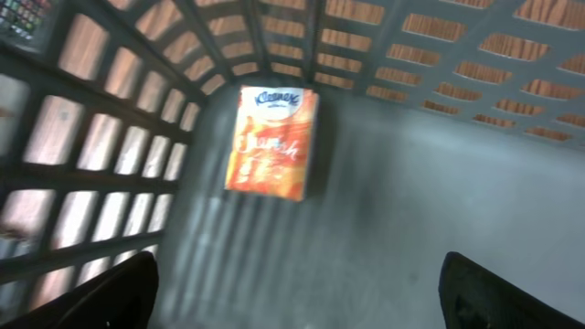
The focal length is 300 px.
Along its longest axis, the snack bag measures 7 cm.
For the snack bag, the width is 5 cm.
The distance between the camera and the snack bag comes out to 20 cm.
